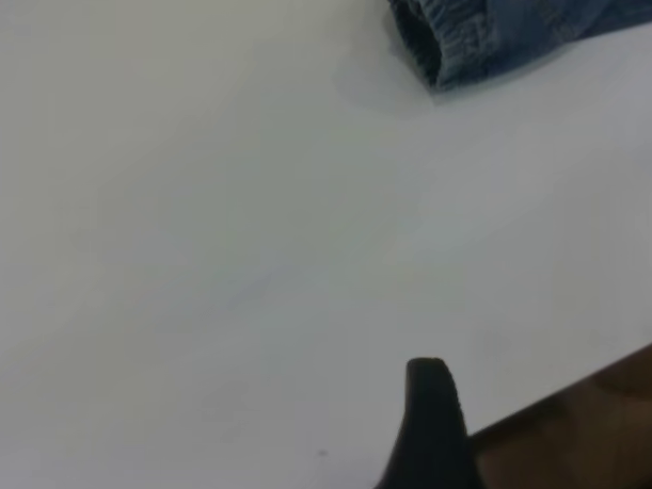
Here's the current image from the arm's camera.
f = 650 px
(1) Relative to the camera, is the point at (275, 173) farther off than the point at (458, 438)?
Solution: yes
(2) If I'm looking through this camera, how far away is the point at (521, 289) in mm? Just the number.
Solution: 548
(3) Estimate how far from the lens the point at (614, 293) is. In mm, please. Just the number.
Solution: 540
